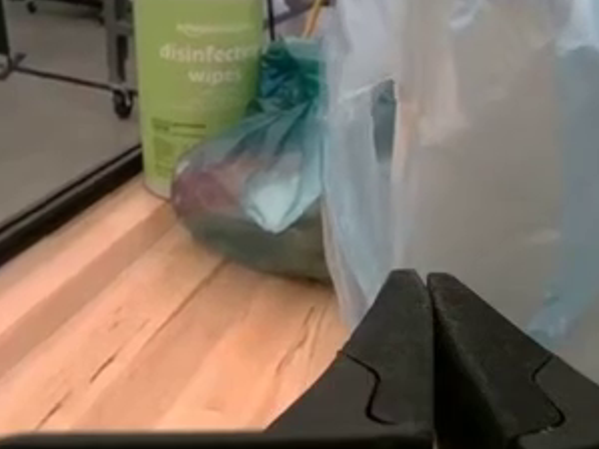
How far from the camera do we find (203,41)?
0.533 m

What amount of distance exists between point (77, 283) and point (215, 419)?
17.4cm

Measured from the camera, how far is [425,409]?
0.203 ft

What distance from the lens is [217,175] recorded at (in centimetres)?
49.8

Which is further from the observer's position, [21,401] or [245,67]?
[245,67]

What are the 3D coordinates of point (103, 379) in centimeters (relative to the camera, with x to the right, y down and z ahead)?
(-11.6, 9.3, 40.9)

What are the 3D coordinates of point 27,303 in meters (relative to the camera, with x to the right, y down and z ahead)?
(-0.186, 0.054, 0.472)

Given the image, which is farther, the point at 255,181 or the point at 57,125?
the point at 57,125

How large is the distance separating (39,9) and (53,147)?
202.6cm

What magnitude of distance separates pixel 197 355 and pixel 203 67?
0.242 meters

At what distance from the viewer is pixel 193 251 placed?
1.776ft

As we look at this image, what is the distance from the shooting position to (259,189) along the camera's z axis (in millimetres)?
480

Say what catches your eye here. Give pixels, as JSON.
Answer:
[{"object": "pale sky-blue plastic bag", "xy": [567, 89]}]

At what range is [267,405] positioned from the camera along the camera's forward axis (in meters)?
0.395

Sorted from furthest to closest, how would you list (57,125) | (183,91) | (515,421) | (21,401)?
(57,125)
(183,91)
(21,401)
(515,421)

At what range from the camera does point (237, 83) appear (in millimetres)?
562

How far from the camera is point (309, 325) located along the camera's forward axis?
0.465 metres

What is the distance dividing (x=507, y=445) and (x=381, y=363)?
0.054ft
